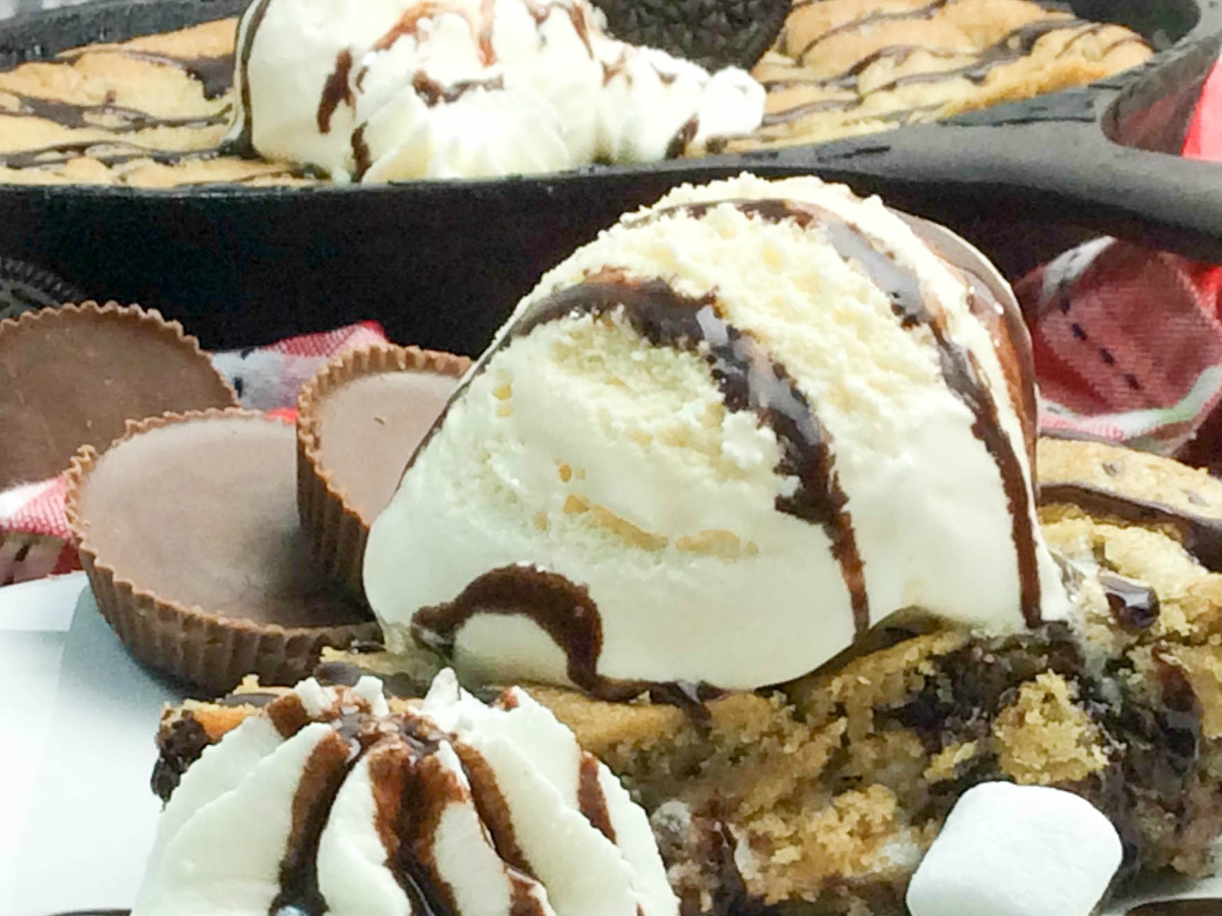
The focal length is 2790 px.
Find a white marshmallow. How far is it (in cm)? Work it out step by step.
Pixel: (1014, 871)
Opposite edges: (911, 914), (1114, 830)
Apparent size = √((1114 - 911)² + (914 - 830)²) = 220 px
True size ≈ 2.8 cm
Depth = focal length · true size / apparent size = 2790 · 2.8 / 220 = 35.5 cm
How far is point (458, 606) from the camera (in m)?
0.383
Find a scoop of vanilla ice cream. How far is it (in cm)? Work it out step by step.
Pixel: (724, 456)
Opposite edges: (365, 569), (1025, 365)
Apparent size = √((1025 - 365)² + (569 - 365)²) = 691 px
True size ≈ 9.3 cm
Depth = focal length · true size / apparent size = 2790 · 9.3 / 691 = 37.5 cm
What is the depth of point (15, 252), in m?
0.540
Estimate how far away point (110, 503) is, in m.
0.453
